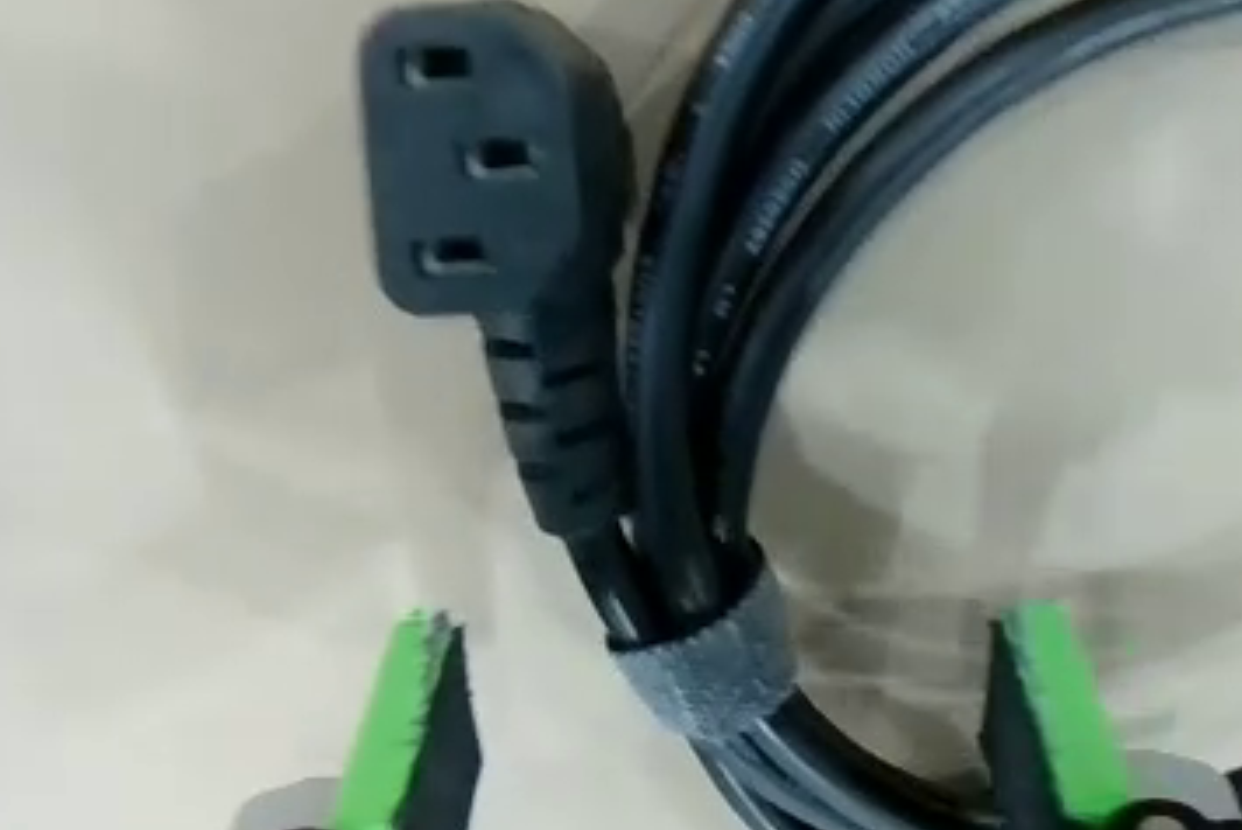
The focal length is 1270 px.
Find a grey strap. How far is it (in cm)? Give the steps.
Position in the image: (694, 653)
Edge pixels: (648, 710), (788, 631)
Apparent span = sqrt((788 - 648)**2 + (710 - 631)**2) = 161 px
Real span ~ 1.7 cm
Depth = focal length * real span / apparent span = 1270 * 1.7 / 161 = 13.4 cm
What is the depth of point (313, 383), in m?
0.140
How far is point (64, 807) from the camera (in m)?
0.172
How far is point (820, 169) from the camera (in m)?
0.122
